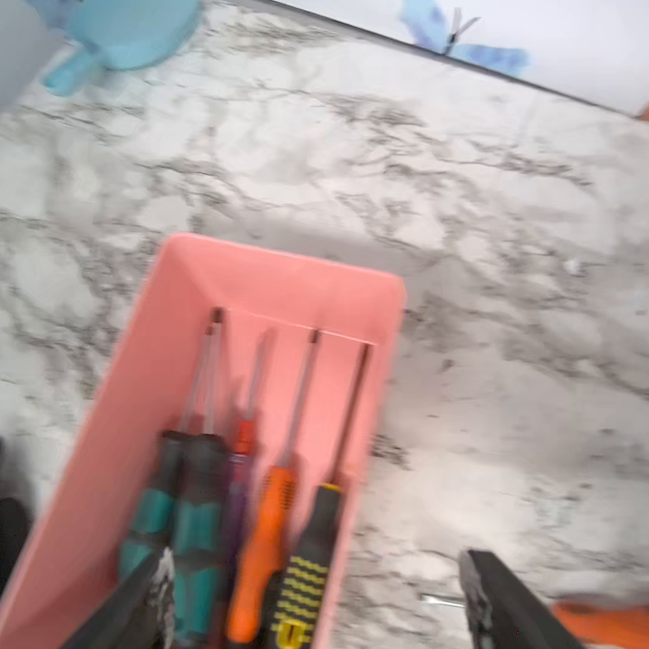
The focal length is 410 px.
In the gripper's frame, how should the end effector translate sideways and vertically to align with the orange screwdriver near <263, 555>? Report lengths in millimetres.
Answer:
You'd move 27 millimetres left and 122 millimetres down.
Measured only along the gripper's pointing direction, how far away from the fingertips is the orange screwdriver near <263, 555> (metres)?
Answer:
Close to 0.102 metres.
